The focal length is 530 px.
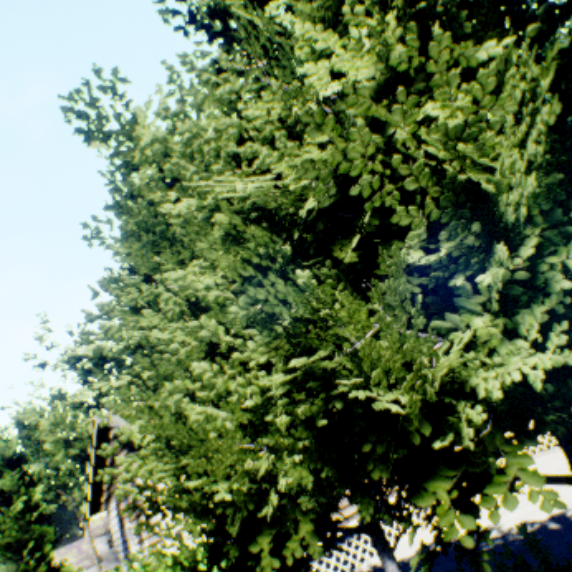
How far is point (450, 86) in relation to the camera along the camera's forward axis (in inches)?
87.3

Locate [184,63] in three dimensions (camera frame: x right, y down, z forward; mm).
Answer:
(-509, -1159, 2836)

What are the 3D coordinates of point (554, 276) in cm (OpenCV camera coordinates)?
(136, -5, 252)

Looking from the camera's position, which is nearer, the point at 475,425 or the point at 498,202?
the point at 498,202

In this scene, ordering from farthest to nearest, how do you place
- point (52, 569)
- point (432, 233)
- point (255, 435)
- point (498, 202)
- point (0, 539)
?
point (52, 569) > point (0, 539) > point (255, 435) > point (432, 233) > point (498, 202)

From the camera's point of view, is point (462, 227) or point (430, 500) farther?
point (430, 500)

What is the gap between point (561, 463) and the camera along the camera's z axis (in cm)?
1351

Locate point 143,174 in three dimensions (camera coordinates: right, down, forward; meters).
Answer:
(-1.57, -1.27, 6.21)

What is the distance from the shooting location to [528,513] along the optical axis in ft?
34.5

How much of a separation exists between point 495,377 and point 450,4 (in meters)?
2.15

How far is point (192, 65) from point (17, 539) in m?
50.6

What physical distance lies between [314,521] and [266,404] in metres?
1.26

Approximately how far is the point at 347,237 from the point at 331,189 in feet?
1.95

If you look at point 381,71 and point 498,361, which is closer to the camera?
point 498,361

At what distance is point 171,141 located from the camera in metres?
2.82

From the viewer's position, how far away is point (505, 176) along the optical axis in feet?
7.89

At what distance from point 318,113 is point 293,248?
2.66 metres

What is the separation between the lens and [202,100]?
2851 millimetres

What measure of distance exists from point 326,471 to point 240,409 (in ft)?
6.07

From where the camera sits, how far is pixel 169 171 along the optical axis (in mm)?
2810

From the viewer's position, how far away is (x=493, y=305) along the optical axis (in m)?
2.41

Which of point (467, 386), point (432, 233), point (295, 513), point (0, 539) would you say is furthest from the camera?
point (0, 539)

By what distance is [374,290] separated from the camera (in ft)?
7.57
